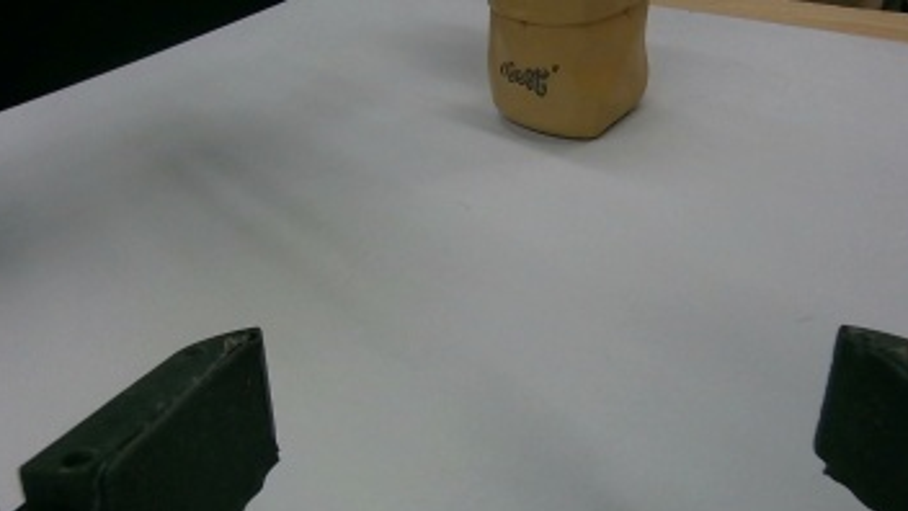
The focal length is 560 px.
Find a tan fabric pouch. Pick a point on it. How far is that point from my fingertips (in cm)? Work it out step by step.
Where the fingertips would meet: pixel (536, 342), depth ≈ 11.2 cm
Tan fabric pouch: pixel (566, 45), depth ≈ 25.7 cm
Forward = object depth − fingertip depth = 25.7 − 11.2 = 14.5 cm
Right of the fingertips ≈ 2.5 cm
Down from the fingertips ≈ -12.8 cm
Straight-line distance = √(forward² + right² + down²) = √(14.5² + 2.5² + (-12.8)²) = 19.5 cm
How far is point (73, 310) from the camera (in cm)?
25.8
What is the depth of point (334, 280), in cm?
24.2
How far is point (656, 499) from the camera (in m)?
0.151
